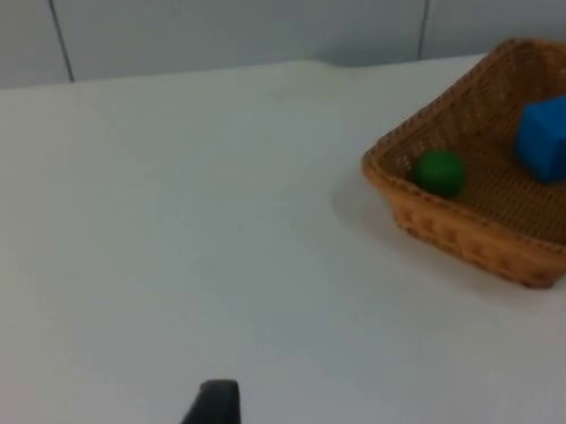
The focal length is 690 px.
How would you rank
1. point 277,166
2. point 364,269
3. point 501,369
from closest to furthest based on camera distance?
point 501,369
point 364,269
point 277,166

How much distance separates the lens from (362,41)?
803mm

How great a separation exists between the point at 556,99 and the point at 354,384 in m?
0.315

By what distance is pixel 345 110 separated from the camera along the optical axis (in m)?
0.724

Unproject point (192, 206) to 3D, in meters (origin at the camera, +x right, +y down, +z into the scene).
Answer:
(-0.080, -0.005, 0.611)

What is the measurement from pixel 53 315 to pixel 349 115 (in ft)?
1.178

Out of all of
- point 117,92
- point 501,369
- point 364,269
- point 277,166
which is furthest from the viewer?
point 117,92

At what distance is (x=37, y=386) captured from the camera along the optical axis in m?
0.473

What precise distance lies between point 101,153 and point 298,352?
11.68 inches

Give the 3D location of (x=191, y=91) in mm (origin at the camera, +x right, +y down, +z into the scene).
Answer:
(-99, -130, 749)

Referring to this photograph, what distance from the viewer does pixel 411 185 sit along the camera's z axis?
537mm

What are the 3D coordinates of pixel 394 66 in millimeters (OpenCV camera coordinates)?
(123, -162, 787)

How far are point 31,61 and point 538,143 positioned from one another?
51.7 centimetres

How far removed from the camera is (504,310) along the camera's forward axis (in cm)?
52.9

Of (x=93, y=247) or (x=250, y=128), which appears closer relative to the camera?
(x=93, y=247)

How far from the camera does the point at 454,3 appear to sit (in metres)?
0.793

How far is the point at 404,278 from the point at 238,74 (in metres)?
0.336

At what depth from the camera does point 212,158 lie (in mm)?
663

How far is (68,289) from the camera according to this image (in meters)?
0.538

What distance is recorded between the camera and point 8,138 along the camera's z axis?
0.683m

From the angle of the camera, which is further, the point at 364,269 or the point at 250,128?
the point at 250,128

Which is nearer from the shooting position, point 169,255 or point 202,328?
point 202,328

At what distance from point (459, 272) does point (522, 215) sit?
77mm
